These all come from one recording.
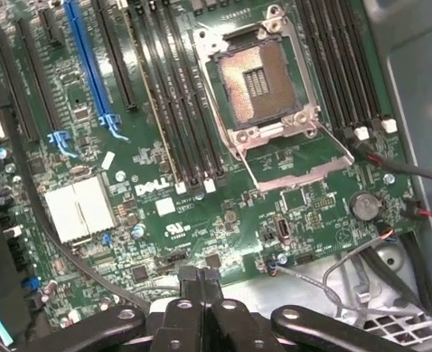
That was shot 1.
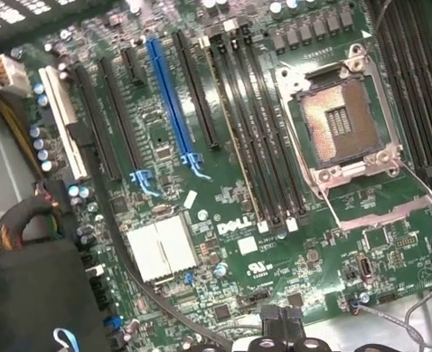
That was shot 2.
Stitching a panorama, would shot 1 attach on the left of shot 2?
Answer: no
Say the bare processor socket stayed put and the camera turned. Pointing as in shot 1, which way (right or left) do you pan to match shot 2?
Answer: left
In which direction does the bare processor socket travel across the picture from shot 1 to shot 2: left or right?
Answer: right
